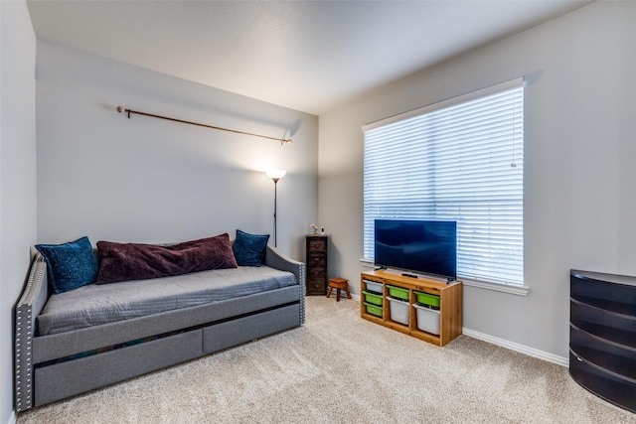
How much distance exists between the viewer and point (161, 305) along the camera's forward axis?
2.29 meters

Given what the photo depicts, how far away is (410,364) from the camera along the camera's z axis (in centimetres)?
231

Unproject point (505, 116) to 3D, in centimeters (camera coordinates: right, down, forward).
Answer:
(166, -84, 260)

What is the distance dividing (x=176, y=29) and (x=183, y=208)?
1787mm

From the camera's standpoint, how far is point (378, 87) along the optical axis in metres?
3.59

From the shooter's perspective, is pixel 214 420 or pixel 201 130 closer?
pixel 214 420

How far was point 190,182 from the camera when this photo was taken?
3.44m

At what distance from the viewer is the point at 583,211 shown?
85.7 inches

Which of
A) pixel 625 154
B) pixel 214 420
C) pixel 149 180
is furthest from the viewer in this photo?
pixel 149 180

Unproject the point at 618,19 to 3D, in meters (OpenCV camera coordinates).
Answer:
(2.09, -1.34, 2.04)

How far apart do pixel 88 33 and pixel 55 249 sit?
1.86 m

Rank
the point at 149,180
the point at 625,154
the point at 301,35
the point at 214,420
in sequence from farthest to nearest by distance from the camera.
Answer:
the point at 149,180 → the point at 301,35 → the point at 625,154 → the point at 214,420

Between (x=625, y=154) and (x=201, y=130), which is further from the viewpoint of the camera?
(x=201, y=130)

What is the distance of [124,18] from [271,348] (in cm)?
298

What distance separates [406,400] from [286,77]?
10.6 ft

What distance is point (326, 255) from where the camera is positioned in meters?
4.21

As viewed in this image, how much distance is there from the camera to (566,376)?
211cm

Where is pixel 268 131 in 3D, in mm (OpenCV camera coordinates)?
(-692, -1132, 4129)

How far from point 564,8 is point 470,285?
7.68ft

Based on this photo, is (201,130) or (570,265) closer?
(570,265)

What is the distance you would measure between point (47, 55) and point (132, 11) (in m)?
1.10

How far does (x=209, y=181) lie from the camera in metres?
3.59

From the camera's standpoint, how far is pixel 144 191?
313cm
